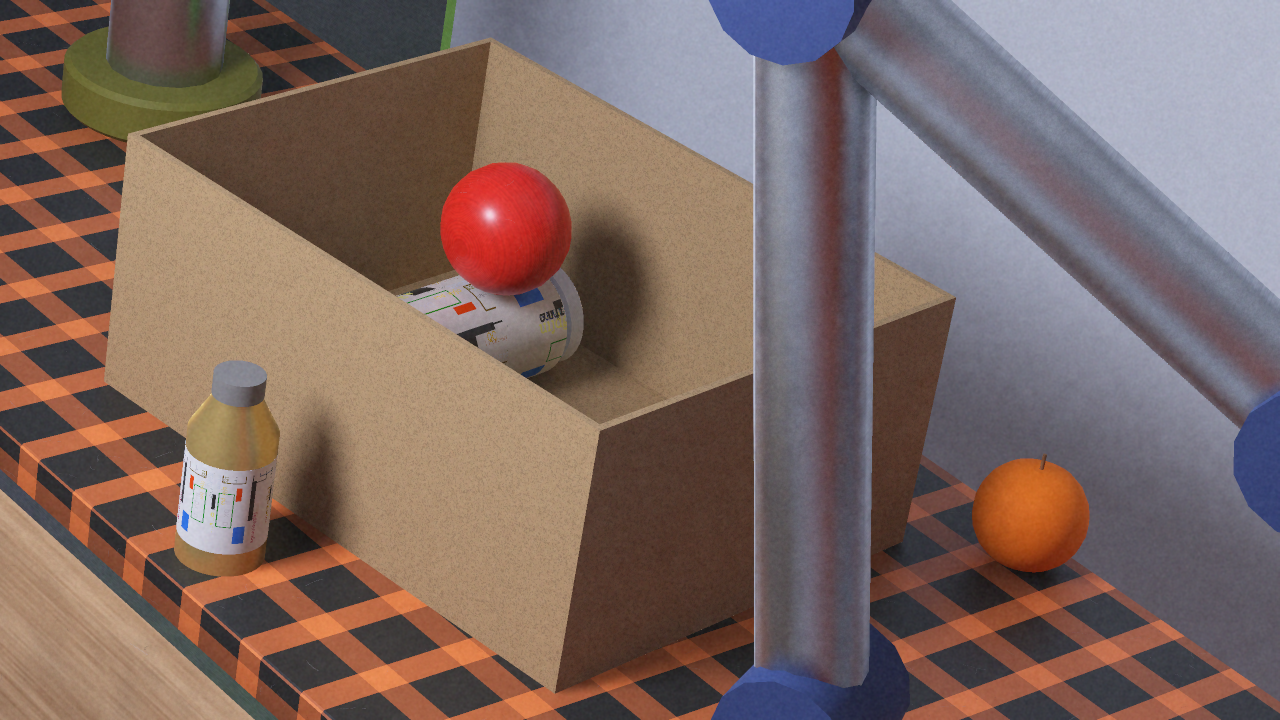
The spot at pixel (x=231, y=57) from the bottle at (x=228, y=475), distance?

0.63 meters.

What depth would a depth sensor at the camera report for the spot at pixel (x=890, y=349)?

2.18 meters.

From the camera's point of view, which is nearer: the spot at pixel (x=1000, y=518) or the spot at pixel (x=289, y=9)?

The spot at pixel (x=1000, y=518).

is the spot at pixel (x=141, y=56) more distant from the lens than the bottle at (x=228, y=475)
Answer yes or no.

Yes.

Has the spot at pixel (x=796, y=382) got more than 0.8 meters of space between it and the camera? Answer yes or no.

Yes.

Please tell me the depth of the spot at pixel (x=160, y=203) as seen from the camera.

2.22 meters.

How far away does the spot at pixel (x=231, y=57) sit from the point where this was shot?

2.66 meters.

